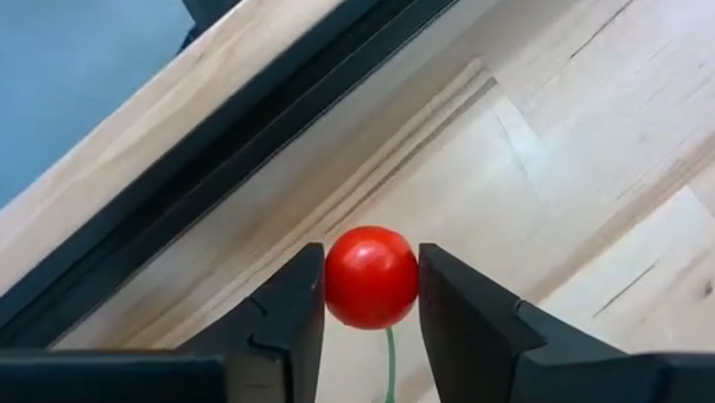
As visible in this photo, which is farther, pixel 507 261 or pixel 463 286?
pixel 507 261

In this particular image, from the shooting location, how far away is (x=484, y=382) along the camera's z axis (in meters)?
0.070

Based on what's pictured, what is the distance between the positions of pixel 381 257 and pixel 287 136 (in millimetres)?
47

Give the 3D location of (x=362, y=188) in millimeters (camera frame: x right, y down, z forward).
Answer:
(2, -4, 137)

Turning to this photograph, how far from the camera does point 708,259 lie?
149 millimetres

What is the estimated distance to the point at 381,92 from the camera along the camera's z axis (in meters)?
0.133

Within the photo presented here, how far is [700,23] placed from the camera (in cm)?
13.9

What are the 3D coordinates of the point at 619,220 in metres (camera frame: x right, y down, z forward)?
(0.086, 0.006, 0.145)

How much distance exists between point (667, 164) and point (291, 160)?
4.79 inches

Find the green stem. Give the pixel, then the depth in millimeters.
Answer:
(391, 368), 145 millimeters

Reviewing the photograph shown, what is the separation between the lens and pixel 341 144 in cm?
13.5

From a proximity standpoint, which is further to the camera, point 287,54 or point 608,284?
point 608,284

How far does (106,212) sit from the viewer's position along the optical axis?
0.118 meters

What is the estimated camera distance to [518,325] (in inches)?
2.64

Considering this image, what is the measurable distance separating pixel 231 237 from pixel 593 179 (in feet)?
0.386

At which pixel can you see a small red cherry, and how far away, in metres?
(373, 278), 0.101 metres

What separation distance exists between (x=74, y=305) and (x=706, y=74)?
0.207 meters

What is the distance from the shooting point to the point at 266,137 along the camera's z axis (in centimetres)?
12.3

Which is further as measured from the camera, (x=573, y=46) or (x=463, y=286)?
(x=573, y=46)
